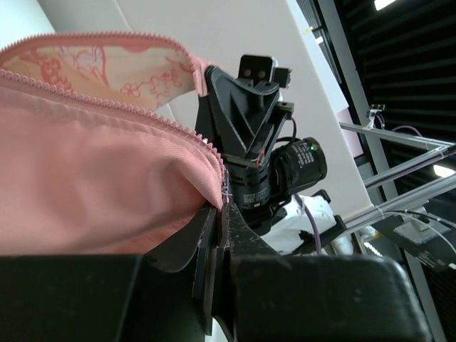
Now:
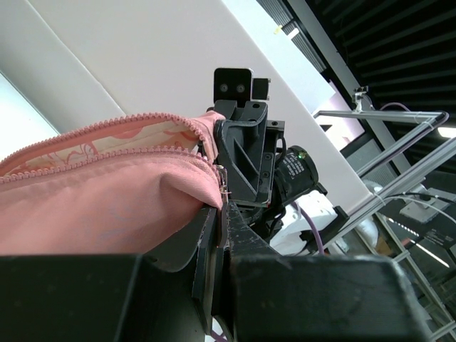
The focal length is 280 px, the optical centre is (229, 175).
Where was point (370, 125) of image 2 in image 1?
[369, 149]
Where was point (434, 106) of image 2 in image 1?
hidden
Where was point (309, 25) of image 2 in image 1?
[335, 36]
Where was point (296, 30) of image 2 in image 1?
[321, 38]
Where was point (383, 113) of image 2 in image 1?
[394, 134]
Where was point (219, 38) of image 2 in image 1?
[263, 13]
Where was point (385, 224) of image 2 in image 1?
[361, 246]
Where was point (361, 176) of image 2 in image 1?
[364, 187]
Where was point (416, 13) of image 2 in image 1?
[441, 48]
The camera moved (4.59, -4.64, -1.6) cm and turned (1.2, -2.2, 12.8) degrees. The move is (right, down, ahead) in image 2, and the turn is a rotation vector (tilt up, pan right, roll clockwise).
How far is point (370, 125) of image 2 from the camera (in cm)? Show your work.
In image 1: (369, 149)
Lens distortion: small
Corrected for the turn = (369, 149) rotated by (-1.2, 2.2, -12.8) degrees = (373, 122)
Disparity in x = 373 - 370 = 3 px, too small to triangulate
Depth by eye ≈ 387.2 cm
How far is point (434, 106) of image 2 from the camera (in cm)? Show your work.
In image 1: hidden, so can't triangulate
Depth by eye ≈ 289.3 cm
